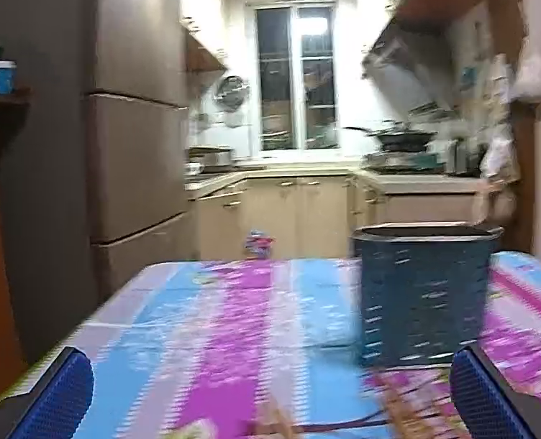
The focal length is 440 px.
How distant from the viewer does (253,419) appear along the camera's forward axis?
1.174 feet

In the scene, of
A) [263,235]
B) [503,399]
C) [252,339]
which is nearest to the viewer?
[503,399]

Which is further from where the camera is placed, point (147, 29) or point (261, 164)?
point (261, 164)

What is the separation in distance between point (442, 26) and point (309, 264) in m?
2.045

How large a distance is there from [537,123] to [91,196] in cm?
154.2

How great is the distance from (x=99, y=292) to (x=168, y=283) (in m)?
0.334

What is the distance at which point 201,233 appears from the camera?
195.2 cm

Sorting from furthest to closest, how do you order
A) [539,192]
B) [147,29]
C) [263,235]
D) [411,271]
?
[263,235] → [539,192] → [147,29] → [411,271]

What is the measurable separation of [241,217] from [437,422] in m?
1.962

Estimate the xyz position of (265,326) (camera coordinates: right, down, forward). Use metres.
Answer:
(-0.006, 0.139, 0.563)

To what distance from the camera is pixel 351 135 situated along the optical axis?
145.52 inches

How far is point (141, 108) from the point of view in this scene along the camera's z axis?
1.120 m

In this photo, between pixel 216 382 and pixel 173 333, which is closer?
pixel 216 382

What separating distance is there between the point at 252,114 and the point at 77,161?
291.8cm

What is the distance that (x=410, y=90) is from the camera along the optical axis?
2.708 metres

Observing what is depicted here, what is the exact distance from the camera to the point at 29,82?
0.943m

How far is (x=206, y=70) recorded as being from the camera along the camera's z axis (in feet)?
11.726

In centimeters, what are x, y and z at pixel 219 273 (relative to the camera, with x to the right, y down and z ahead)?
(-9.4, 9.9, 80.8)

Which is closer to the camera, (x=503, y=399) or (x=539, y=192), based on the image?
(x=503, y=399)

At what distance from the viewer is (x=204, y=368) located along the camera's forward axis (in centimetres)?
45.1

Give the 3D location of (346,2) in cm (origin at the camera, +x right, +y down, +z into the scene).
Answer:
(66.6, -189.9, 351.3)

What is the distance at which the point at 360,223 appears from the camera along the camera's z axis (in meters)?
2.600

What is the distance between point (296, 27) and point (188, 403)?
3802 mm
